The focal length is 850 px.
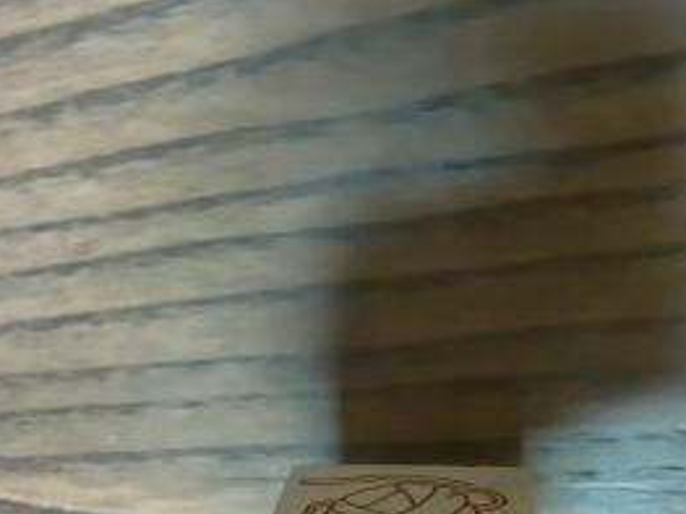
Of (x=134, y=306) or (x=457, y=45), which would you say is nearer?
(x=457, y=45)

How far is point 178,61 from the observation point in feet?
0.37

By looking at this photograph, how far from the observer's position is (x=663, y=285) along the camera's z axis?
4.06 inches

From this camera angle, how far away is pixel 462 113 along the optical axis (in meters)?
0.10

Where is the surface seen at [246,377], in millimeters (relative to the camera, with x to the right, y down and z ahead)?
(-13, 17, 123)

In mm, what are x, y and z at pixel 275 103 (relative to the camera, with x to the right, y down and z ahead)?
(-8, -20, 111)

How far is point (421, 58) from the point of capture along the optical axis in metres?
0.10

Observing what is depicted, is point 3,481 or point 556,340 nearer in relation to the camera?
point 556,340

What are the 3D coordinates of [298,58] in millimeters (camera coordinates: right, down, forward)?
(-5, -25, 109)

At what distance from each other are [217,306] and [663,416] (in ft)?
0.21

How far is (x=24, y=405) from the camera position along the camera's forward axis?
0.14 metres

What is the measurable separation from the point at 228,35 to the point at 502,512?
68 millimetres

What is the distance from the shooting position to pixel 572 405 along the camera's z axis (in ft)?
0.36

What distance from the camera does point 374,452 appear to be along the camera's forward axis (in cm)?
12.0

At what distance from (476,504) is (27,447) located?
7.7cm

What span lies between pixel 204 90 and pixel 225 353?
0.04m

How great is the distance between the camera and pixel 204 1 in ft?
0.36

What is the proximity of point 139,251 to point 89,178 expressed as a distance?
0.01m

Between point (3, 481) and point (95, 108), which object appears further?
point (3, 481)

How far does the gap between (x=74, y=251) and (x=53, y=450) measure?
0.03 meters

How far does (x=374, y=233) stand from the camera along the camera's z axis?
4.41 inches
